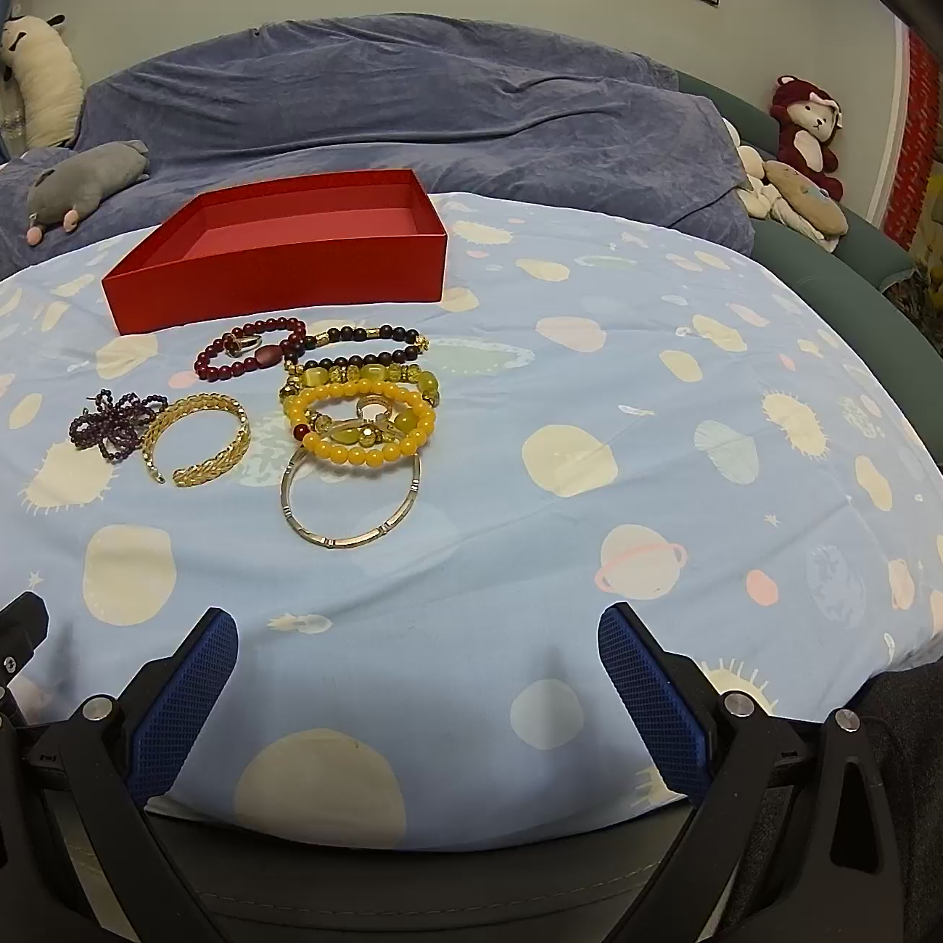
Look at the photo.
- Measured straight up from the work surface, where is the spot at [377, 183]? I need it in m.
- roughly 0.032 m
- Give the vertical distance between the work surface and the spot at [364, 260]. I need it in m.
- roughly 0.032 m
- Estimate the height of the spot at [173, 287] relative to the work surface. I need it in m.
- roughly 0.031 m
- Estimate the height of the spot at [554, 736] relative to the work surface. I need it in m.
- roughly 0.000 m
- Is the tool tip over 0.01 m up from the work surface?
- yep
